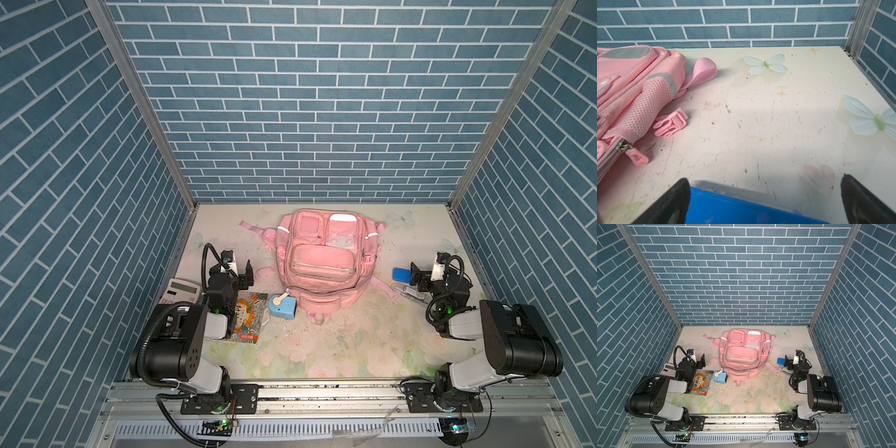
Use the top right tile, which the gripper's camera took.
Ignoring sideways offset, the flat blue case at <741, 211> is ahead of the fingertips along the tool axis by 2.3 cm.
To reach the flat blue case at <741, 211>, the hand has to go left.
